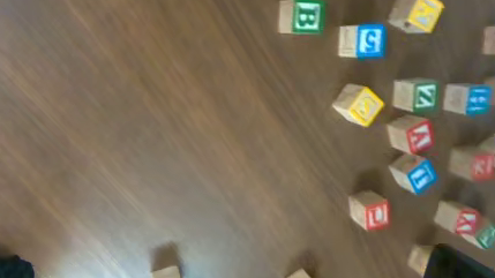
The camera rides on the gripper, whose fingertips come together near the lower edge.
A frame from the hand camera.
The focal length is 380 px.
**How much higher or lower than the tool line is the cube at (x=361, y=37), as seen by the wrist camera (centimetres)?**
0.6 cm up.

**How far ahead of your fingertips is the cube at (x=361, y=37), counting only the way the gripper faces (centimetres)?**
Approximately 29.1 cm.

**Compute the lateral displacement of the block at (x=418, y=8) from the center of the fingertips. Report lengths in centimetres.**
19.4 cm right.

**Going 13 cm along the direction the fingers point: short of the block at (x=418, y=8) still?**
Yes.

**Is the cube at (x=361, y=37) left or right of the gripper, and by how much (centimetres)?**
13.6 cm right.

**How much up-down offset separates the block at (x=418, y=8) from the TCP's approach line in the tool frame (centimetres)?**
3.1 cm up.

